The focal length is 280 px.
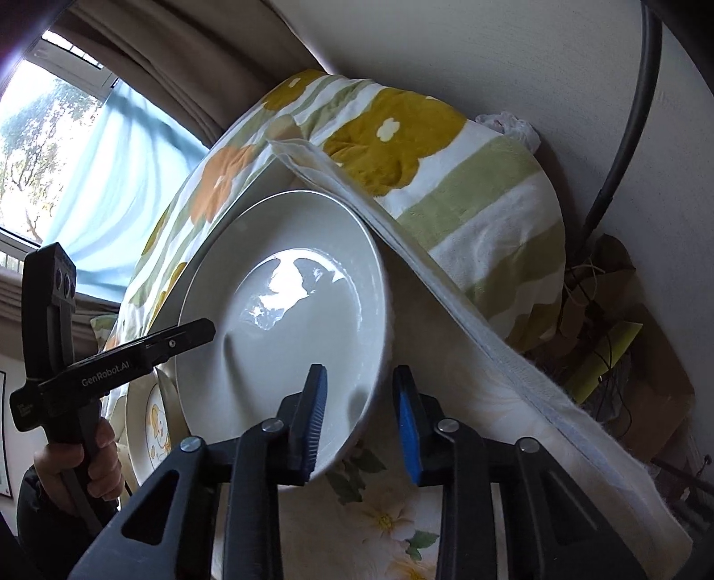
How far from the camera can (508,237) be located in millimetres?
300

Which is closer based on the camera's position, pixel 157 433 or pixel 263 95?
pixel 157 433

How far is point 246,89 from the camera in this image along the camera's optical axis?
75.8 cm

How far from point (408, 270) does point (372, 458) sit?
99 mm

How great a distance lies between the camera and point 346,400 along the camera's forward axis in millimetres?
129

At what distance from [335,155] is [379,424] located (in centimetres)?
47.7

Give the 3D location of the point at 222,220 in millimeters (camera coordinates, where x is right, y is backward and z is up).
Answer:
(-103, -182, 63)

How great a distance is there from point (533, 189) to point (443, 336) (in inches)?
11.53

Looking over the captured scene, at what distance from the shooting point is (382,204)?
1.231ft

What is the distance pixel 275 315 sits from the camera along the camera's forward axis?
0.17 meters

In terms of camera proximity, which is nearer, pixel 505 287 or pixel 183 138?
pixel 505 287

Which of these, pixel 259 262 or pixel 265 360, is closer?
pixel 265 360

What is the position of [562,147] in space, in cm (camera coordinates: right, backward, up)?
(37.9, -33.9, 29.2)

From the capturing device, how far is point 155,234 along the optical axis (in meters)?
0.82

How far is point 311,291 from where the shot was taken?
0.532 ft

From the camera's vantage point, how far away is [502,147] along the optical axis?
0.943 feet

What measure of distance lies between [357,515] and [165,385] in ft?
0.61
